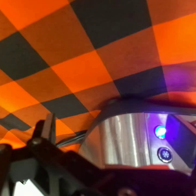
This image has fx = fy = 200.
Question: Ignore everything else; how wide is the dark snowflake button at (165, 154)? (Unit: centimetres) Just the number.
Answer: 1.0

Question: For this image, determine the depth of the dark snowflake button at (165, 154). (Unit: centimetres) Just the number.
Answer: 15.1

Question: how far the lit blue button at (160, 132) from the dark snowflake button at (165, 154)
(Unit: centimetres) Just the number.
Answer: 1.8

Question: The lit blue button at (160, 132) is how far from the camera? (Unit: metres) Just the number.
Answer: 0.158

